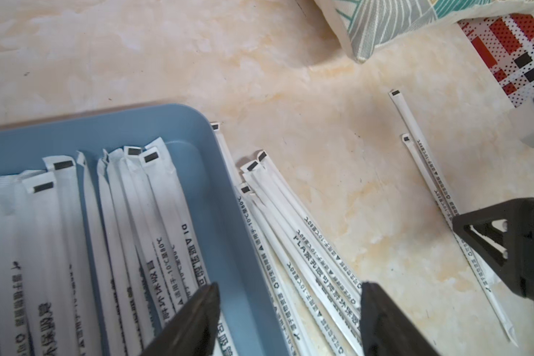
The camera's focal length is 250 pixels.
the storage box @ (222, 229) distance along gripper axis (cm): 8
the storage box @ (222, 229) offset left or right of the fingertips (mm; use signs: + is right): -49
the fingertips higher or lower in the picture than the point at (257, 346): higher
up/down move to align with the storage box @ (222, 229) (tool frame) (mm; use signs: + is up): -44
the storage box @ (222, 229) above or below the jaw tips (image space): above
